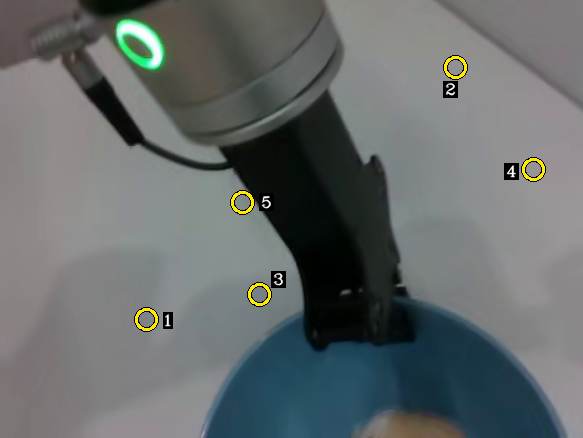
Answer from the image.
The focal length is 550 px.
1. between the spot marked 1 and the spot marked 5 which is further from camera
Ranking the spot marked 1 and the spot marked 5 by depth, the farther comes out as the spot marked 5.
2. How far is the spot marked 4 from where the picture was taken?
The z-distance from the camera to the spot marked 4 is 0.438 meters.
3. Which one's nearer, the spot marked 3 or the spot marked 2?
Out of the spot marked 3 and the spot marked 2, closest to the camera is the spot marked 3.
